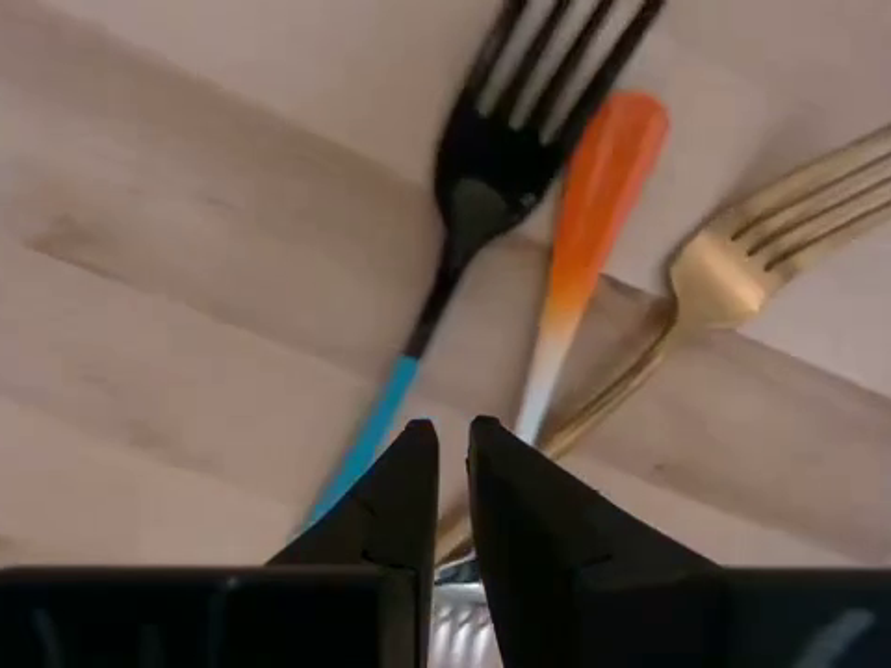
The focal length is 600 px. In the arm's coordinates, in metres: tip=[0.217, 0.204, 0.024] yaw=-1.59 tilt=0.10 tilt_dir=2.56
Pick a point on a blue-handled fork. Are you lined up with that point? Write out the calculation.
Blue-handled fork: pixel (453, 242)
Spot straight below the gripper: (455, 356)
Offset right in the picture ≈ -0.002 m
Offset up in the picture ≈ 0.027 m
Picture right, in the arm's axes = (cos(yaw), sin(yaw)) = (cos(-1.59), sin(-1.59)) = (-0.019, -1.000)
Picture up, in the arm's axes = (-sin(yaw), cos(yaw)) = (1.000, -0.019)
Move = offset right × picture right + offset up × picture up = -0.002 × (-0.019, -1.000) + 0.027 × (1.000, -0.019) = (0.027, 0.001) m
Target = tip + move = (0.217, 0.204) + (0.027, 0.001) = (0.244, 0.205) m
Distance to move = √(0.027² + 0.001²) = 0.027 m
Lined up (within 0.02 m)? 0.027 ≥ 0.02, so no
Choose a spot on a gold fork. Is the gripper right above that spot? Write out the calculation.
Gold fork: pixel (776, 234)
Spot straight below the gripper: (455, 356)
Offset right in the picture ≈ 0.064 m
Offset up in the picture ≈ 0.029 m
Picture right, in the arm's axes = (cos(yaw), sin(yaw)) = (cos(-1.59), sin(-1.59)) = (-0.019, -1.000)
Picture up, in the arm's axes = (-sin(yaw), cos(yaw)) = (1.000, -0.019)
Move = offset right × picture right + offset up × picture up = 0.064 × (-0.019, -1.000) + 0.029 × (1.000, -0.019) = (0.028, -0.065) m
Target = tip + move = (0.217, 0.204) + (0.028, -0.065) = (0.245, 0.139) m
Distance to move = √(0.028² + (-0.065)²) = 0.071 m
Lined up (within 0.02 m)? 0.071 ≥ 0.02, so no
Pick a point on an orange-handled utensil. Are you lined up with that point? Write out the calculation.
Orange-handled utensil: pixel (587, 195)
Spot straight below the gripper: (455, 356)
Offset right in the picture ≈ 0.024 m
Offset up in the picture ≈ 0.037 m
Picture right, in the arm's axes = (cos(yaw), sin(yaw)) = (cos(-1.59), sin(-1.59)) = (-0.019, -1.000)
Picture up, in the arm's axes = (-sin(yaw), cos(yaw)) = (1.000, -0.019)
Move = offset right × picture right + offset up × picture up = 0.024 × (-0.019, -1.000) + 0.037 × (1.000, -0.019) = (0.037, -0.025) m
Target = tip + move = (0.217, 0.204) + (0.037, -0.025) = (0.254, 0.179) m
Distance to move = √(0.037² + (-0.025)²) = 0.045 m
Lined up (within 0.02 m)? 0.045 ≥ 0.02, so no
